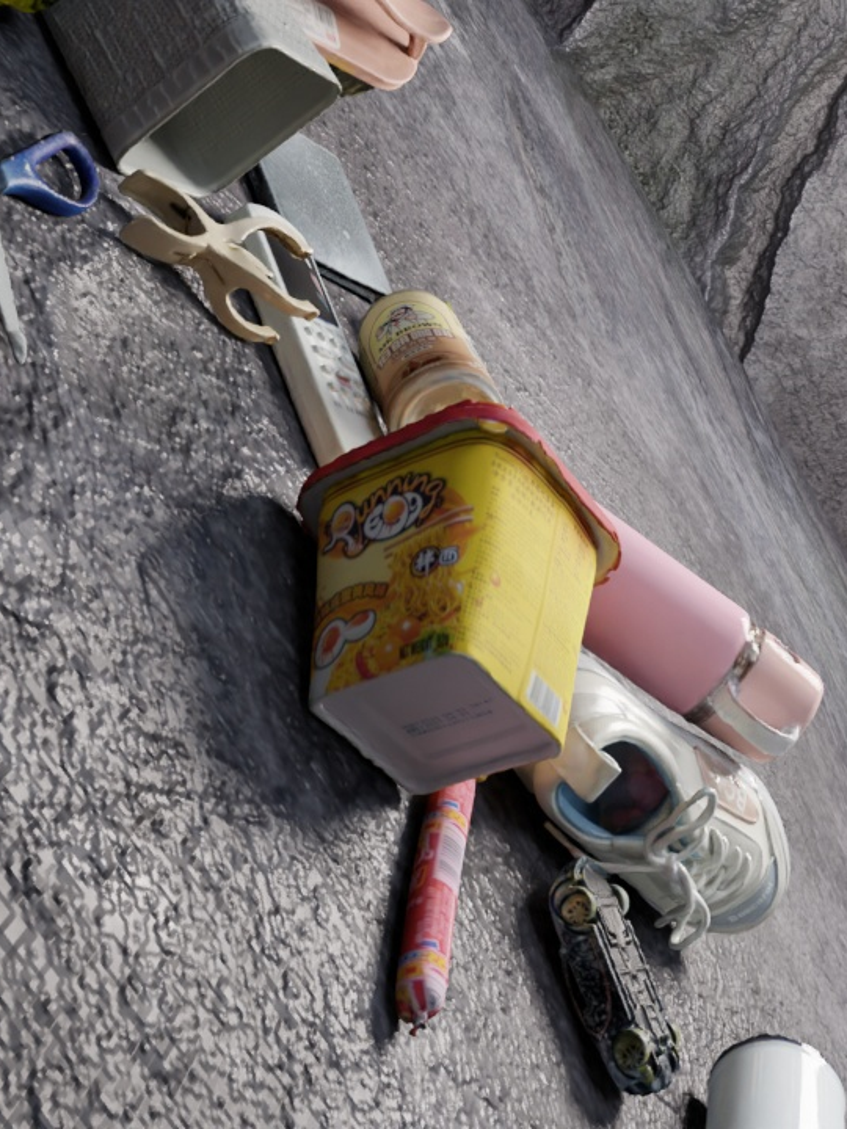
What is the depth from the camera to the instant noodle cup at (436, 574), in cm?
58.6
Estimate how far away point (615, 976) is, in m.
0.624
